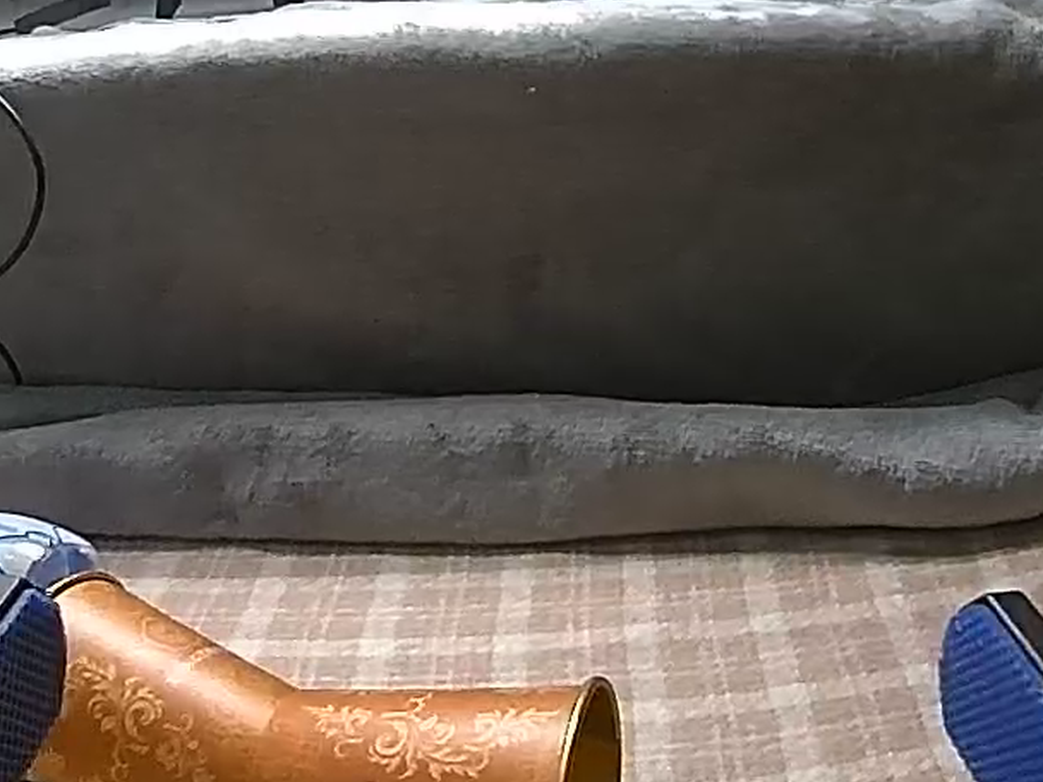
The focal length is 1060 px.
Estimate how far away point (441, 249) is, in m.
0.41
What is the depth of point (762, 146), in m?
0.40
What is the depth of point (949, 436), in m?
0.38
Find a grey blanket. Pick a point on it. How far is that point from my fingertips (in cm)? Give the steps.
Where the fingertips would meet: pixel (503, 584), depth ≈ 12.9 cm
Grey blanket: pixel (189, 467), depth ≈ 40.6 cm
Ahead = object depth − fingertip depth = 40.6 − 12.9 = 27.7 cm
Right of the fingertips ≈ -12.2 cm
Down from the fingertips ≈ 3.3 cm
Straight-line distance = √(ahead² + right² + down²) = √(27.7² + (-12.2)² + 3.3²) = 30.4 cm
